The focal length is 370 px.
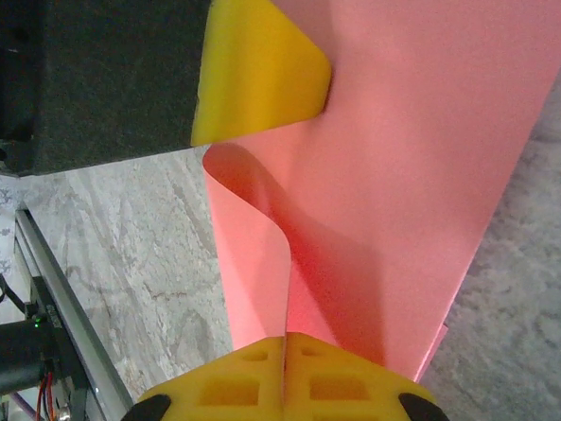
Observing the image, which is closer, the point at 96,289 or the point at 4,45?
the point at 4,45

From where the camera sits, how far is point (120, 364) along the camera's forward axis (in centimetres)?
22.5

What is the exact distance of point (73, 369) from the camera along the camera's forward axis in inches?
11.46

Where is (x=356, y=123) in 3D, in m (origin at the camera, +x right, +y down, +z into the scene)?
(0.019, -0.022, 0.093)

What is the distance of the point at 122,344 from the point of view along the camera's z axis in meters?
0.223

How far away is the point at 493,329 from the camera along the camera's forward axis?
0.070m

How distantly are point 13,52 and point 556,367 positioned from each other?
0.386ft

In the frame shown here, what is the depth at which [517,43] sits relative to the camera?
66 millimetres

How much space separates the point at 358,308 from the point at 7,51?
0.317 feet

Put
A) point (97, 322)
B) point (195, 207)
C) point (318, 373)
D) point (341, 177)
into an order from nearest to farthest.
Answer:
point (318, 373) → point (341, 177) → point (195, 207) → point (97, 322)

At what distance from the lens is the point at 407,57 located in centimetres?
8.3

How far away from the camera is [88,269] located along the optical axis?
27.5cm

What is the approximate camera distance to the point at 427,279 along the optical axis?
0.080 meters

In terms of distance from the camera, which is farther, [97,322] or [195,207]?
[97,322]

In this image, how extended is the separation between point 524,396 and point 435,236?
3.3cm

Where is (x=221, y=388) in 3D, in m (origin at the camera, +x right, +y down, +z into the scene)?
(-0.011, 0.035, 0.072)

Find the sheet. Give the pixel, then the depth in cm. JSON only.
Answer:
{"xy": [251, 233], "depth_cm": 12.6}
